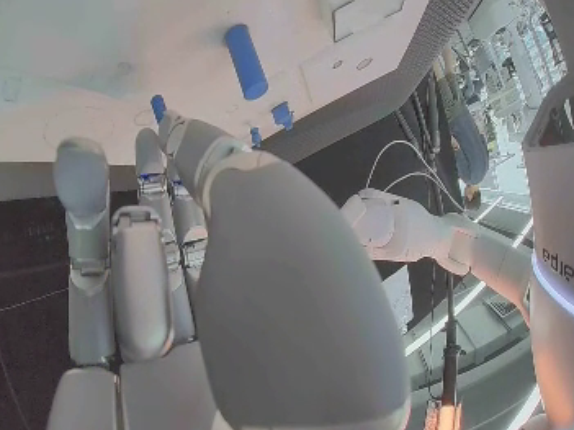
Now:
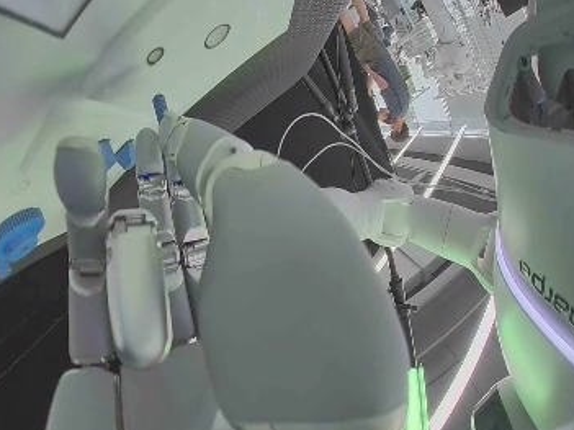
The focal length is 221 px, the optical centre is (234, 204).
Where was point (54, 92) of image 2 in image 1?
[294, 60]
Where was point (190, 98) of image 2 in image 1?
[328, 99]
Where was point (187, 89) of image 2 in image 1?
[332, 91]
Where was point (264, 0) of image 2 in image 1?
[388, 49]
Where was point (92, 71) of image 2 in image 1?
[311, 58]
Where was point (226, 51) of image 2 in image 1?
[360, 74]
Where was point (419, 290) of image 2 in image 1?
[468, 370]
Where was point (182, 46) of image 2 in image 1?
[346, 63]
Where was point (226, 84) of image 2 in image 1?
[348, 97]
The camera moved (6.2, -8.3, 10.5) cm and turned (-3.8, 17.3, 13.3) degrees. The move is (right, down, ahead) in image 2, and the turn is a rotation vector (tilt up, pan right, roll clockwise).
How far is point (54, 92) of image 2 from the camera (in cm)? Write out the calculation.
Same point in image 1: (294, 60)
Lens distortion: too large to triangulate
Depth by eye ~ 8.4 cm
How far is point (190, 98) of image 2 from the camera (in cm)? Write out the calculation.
Same point in image 1: (328, 99)
Lens distortion: too large to triangulate
Depth by eye ~ 22.9 cm
